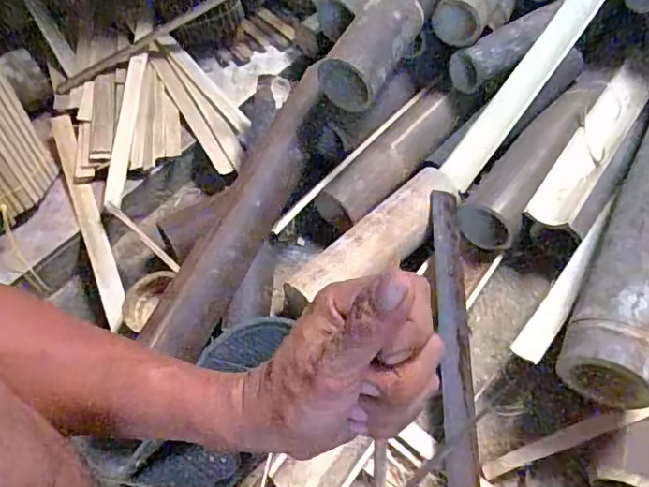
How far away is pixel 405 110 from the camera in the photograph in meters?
0.741

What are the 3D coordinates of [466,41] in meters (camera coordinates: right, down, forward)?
(0.185, -0.262, 0.718)

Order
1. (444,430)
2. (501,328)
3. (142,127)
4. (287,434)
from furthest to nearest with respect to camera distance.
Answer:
(142,127) > (501,328) > (444,430) > (287,434)

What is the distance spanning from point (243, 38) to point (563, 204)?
50.7cm

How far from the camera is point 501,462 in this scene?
55.6 cm

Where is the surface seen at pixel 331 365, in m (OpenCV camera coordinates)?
(0.004, 0.059, 0.266)

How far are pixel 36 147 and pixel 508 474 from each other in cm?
64.6

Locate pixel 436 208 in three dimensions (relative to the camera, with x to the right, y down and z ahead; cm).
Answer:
(13.3, -4.2, 65.5)

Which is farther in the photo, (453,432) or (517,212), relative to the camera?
(517,212)

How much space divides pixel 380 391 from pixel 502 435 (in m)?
0.351

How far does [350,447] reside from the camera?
0.558 m

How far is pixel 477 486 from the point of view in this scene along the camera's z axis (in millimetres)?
554

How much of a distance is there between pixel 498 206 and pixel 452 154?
0.314 feet

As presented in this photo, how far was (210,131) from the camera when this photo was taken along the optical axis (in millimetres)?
765

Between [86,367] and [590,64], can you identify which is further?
[590,64]

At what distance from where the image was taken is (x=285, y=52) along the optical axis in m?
0.835

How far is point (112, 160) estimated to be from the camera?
0.687m

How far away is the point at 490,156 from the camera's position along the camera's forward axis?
27.57 inches

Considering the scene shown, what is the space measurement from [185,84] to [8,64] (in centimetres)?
21.8

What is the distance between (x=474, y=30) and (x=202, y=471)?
0.609m

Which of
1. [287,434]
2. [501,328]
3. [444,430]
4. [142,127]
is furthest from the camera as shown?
[142,127]

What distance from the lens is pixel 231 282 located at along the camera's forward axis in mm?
592
